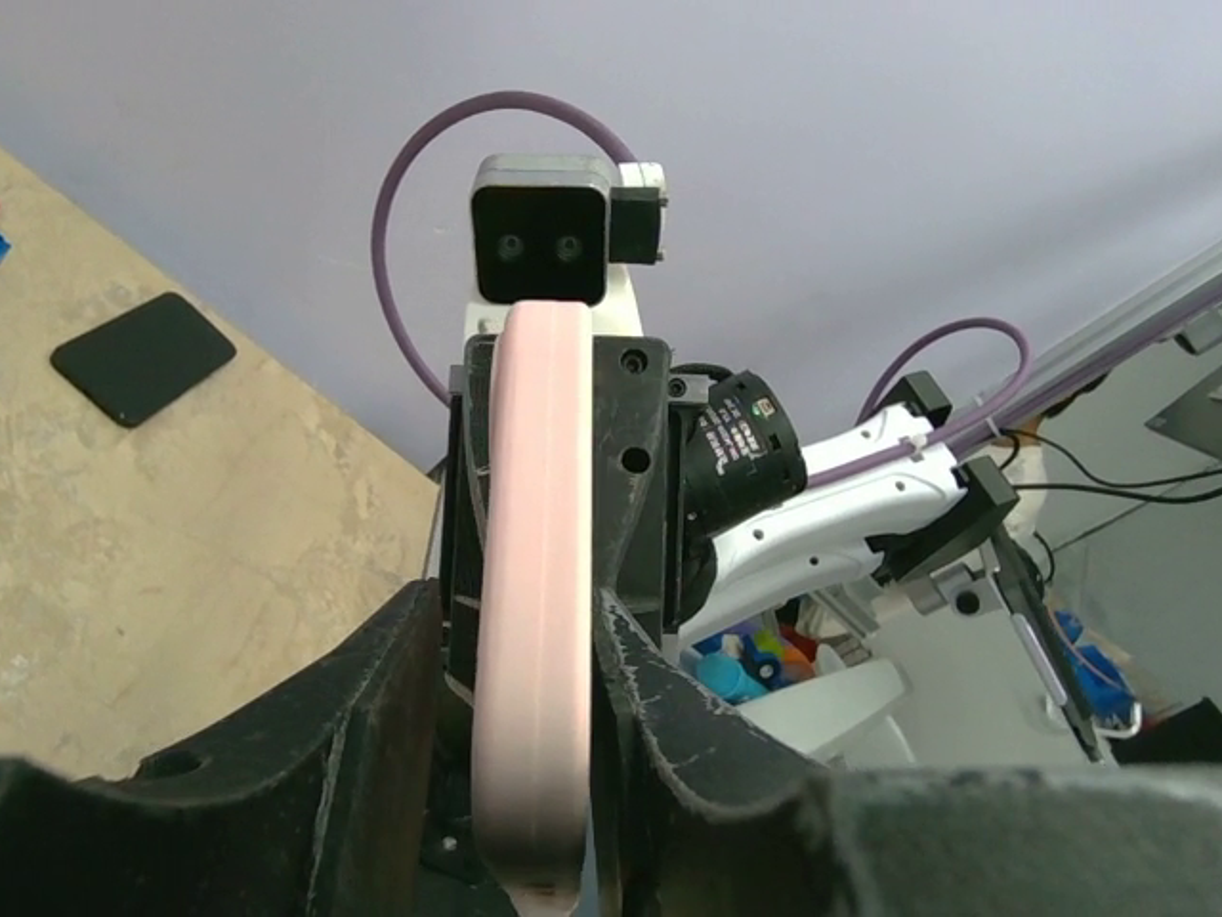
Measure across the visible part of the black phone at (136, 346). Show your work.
Real size ~ 7.5 cm
Opposite edges: (116, 317), (174, 400)
Size in pixels = sqrt((174 - 116)**2 + (400 - 317)**2) = 101 px
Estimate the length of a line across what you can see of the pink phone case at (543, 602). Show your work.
Real size ~ 1.3 cm
Opposite edges: (481, 601), (590, 603)
Size in pixels = sqrt((590 - 481)**2 + (603 - 601)**2) = 109 px
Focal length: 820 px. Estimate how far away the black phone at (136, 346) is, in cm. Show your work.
Distance = focal length * real size / size in pixels = 820 * 7.5 / 101 = 60.9 cm
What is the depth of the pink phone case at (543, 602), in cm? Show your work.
Distance = focal length * real size / size in pixels = 820 * 1.3 / 109 = 9.8 cm
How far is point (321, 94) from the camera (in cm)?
61.4
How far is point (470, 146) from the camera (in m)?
0.636
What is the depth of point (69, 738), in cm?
40.9
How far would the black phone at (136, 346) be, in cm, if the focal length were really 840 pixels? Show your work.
Distance = focal length * real size / size in pixels = 840 * 7.5 / 101 = 62.4 cm
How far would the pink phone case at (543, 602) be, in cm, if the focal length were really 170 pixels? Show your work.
Distance = focal length * real size / size in pixels = 170 * 1.3 / 109 = 2.0 cm
